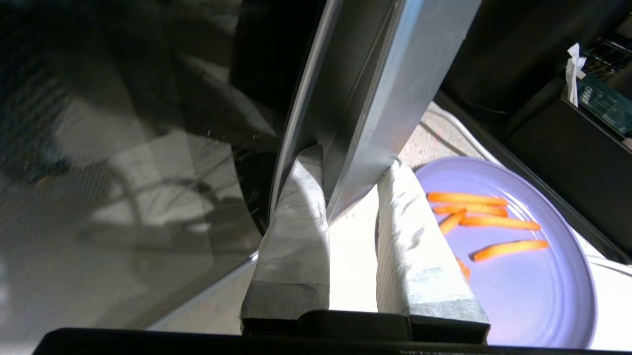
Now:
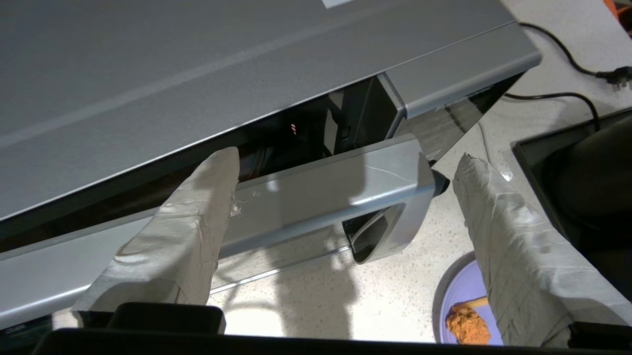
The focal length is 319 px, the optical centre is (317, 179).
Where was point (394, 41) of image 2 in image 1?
out of view
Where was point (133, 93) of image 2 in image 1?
out of view
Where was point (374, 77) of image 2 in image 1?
out of view
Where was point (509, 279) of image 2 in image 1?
on the gripper
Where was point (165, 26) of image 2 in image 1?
out of view
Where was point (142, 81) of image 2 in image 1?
out of view
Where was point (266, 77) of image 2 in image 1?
out of view
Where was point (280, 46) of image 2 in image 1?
out of view
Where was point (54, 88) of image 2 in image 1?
out of view
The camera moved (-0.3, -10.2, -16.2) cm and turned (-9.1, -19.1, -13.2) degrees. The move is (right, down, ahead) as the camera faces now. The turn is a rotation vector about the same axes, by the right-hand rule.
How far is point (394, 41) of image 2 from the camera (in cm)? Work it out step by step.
Match in image 1: out of view, so can't triangulate
Depth by eye ≈ 16.6 cm
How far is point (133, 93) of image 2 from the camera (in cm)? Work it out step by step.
Match in image 1: out of view, so can't triangulate
Depth by eye ≈ 16.4 cm
